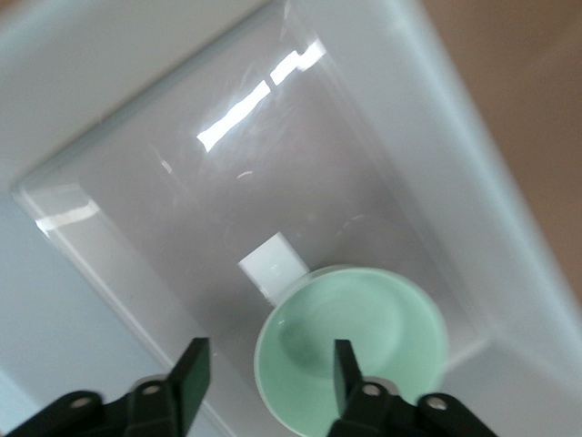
fingertip plane to the smooth green bowl at [370, 307]: 0.092 meters
left or right the smooth green bowl at [370, 307]: right
